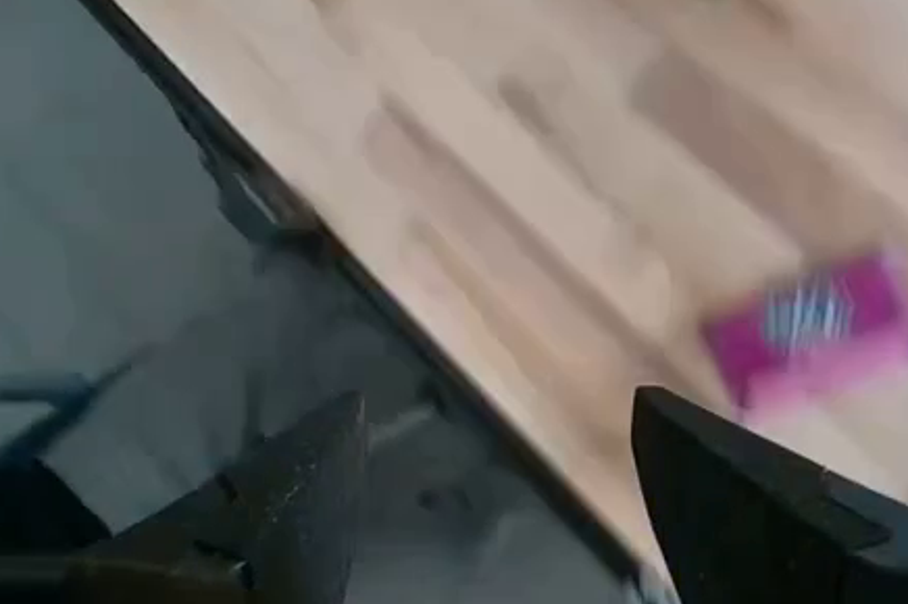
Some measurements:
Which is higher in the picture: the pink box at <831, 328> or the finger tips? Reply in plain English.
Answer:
In the picture, the pink box at <831, 328> appears higher than the finger tips.
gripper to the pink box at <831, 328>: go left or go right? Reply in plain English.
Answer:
The pink box at <831, 328> lies to the gripper's right.
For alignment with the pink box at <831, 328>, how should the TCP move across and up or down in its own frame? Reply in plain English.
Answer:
Aligning the claw with the pink box at <831, 328> in the end effector's frame takes 5.2 inches to the right and 1.6 inches down.
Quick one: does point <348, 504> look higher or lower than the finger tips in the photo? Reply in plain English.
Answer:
In the photo, point <348, 504> appears lower than the finger tips.
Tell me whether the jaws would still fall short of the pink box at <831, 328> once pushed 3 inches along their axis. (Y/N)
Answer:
Y
